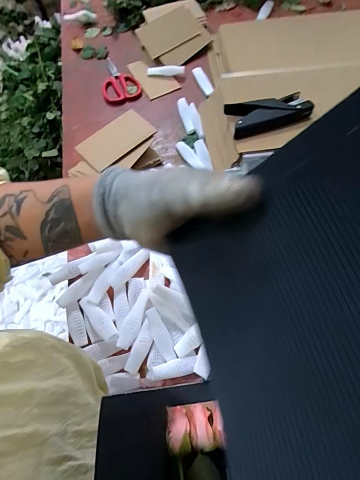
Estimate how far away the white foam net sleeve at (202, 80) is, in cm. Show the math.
Edges: (195, 67), (210, 95)
Actual size across the view ≈ 7.2 cm
Apparent size = √((210 - 195)² + (95 - 67)²) = 32 px
Focal length ≈ 290 px
Depth = focal length × actual size / apparent size = 290 × 7.2 / 32 = 65.2 cm
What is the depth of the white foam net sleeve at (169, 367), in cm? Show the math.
Edges: (146, 374), (194, 365)
Actual size across the view ≈ 6.6 cm
Apparent size = √((194 - 146)² + (374 - 365)²) = 49 px
Depth = focal length × actual size / apparent size = 290 × 6.6 / 49 = 39.1 cm
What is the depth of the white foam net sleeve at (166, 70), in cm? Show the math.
Edges: (146, 71), (184, 71)
Actual size across the view ≈ 8.9 cm
Apparent size = 184 - 146 = 38 px
Depth = focal length × actual size / apparent size = 290 × 8.9 / 38 = 67.9 cm
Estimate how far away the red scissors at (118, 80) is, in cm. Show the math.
Edges: (108, 57), (108, 104)
Actual size across the view ≈ 10.9 cm
Apparent size = 104 - 57 = 47 px
Depth = focal length × actual size / apparent size = 290 × 10.9 / 47 = 67.3 cm
